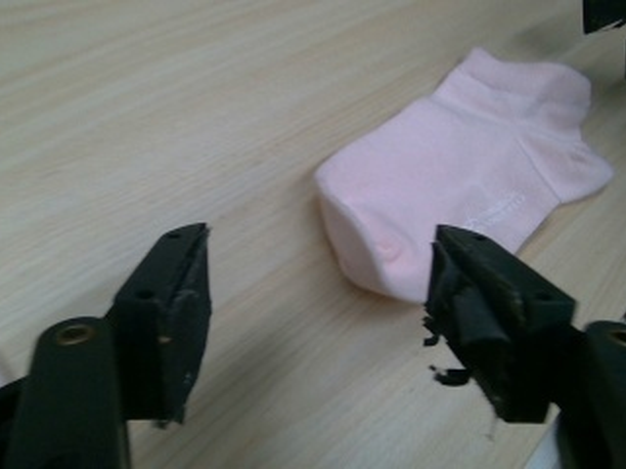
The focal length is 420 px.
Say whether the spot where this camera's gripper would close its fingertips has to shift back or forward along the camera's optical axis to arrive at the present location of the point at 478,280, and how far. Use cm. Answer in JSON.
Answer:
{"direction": "back", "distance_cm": 2.9}

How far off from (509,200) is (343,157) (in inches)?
3.43

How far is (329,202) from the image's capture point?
0.155 m

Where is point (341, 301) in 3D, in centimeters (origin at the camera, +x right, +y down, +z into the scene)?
(1.0, 2.4, 15.5)

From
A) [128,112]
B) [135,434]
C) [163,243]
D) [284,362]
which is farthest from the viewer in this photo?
[128,112]

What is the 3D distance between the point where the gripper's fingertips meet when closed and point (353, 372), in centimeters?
5.2

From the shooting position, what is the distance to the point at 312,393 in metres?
0.137

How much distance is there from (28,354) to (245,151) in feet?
0.339

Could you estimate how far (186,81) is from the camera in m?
0.177

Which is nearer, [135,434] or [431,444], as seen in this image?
[135,434]

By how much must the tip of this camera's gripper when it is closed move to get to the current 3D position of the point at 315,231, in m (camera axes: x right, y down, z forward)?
(-0.001, -0.008, 0.052)

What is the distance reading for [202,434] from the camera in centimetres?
12.2

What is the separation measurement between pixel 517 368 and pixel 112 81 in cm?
17.1

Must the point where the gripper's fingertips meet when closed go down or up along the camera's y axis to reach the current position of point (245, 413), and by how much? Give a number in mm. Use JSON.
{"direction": "down", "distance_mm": 48}

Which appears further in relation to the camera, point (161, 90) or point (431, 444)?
point (161, 90)

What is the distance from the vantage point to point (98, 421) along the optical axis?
49 millimetres

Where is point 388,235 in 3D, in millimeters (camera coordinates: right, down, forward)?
(29, 0, 170)

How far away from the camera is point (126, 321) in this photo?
0.220 feet

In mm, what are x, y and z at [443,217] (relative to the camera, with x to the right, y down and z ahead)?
(55, -7, 186)

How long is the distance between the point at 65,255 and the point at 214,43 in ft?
0.385

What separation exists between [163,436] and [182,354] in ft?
0.189

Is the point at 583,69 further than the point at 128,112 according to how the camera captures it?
Yes

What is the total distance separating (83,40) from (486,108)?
19.2 cm

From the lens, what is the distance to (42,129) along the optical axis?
0.147 metres

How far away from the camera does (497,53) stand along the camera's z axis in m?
0.258

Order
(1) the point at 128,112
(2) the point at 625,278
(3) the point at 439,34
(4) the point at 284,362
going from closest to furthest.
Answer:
(4) the point at 284,362 → (1) the point at 128,112 → (2) the point at 625,278 → (3) the point at 439,34

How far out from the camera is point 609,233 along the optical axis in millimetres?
218
